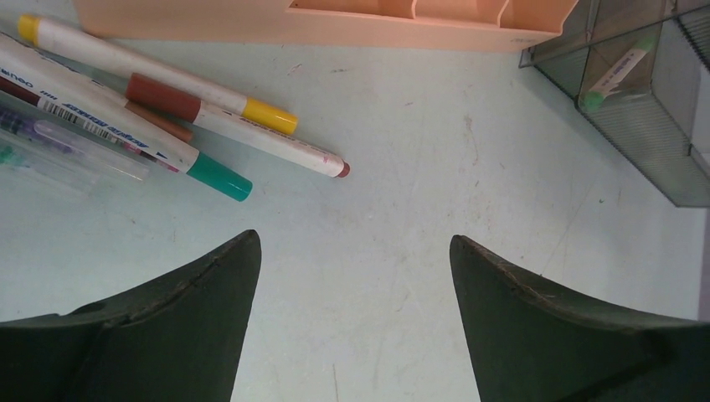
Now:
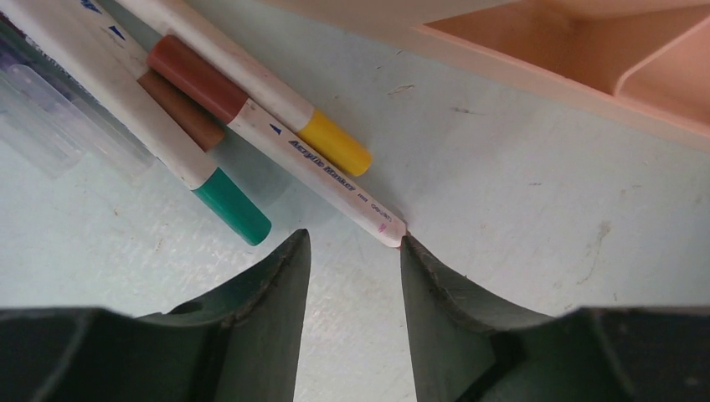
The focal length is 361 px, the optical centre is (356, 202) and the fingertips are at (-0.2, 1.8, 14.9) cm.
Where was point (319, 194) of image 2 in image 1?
[272, 153]
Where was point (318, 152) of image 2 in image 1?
[260, 123]
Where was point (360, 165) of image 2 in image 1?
[291, 121]
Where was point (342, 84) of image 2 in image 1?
[255, 77]
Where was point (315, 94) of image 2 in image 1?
[242, 88]
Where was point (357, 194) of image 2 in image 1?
[298, 142]
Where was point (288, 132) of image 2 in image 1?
[236, 115]
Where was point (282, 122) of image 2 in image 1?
[229, 110]
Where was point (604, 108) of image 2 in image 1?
[420, 37]
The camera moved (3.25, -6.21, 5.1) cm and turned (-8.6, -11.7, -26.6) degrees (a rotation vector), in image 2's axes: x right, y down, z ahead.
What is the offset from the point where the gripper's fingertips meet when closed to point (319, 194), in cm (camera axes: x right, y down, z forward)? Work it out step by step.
Match in image 1: (272, 153)
Lens distortion: small
With the camera's turn undone = (272, 153) rotated by (8.6, 11.7, 26.6) degrees = (387, 83)
Shift in y = 83 - 194 = -111 px
Pixels from centre = 83 - 202 = -119 px
Depth = (focal length * move down - pixels from centre * move ahead) / shift = (361 * (-6.21) - (-119) * 5.1) / (-111) = (-2241.81 - (-606.9)) / (-111) = -1634.91 / (-111) = 14.7 cm
Right of the camera = (x - centre x) * depth / focal length = (319 - 356) * 14.7 / 361 = -1.5 cm
Down from the camera = (y - centre y) * depth / focal length = (194 - 202) * 14.7 / 361 = -0.3 cm
Offset = (right, down, depth) - fingertips = (-1.5, -0.3, 14.7) - (-0.2, 1.8, 14.9) = (-1.3, -2.1, -0.2) cm
Between the fingers? maybe
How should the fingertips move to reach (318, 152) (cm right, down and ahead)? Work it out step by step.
Match in image 1: (260, 123)
Lens distortion: small
With the camera's turn undone = (260, 123) rotated by (8.6, 11.7, 26.6) degrees = (389, 49)
Shift in y = 49 - 152 = -103 px
Pixels from centre = 49 - 202 = -153 px
Depth = (focal length * move down - pixels from centre * move ahead) / shift = (361 * (-6.21) - (-153) * 5.1) / (-103) = (-2241.81 - (-780.3)) / (-103) = -1461.51 / (-103) = 14.2 cm
Right of the camera = (x - centre x) * depth / focal length = (318 - 356) * 14.2 / 361 = -1.5 cm
Down from the camera = (y - centre y) * depth / focal length = (152 - 202) * 14.2 / 361 = -2.0 cm
Offset = (right, down, depth) - fingertips = (-1.5, -2.0, 14.2) - (-0.2, 1.8, 14.9) = (-1.3, -3.8, -0.7) cm
Between the fingers? no
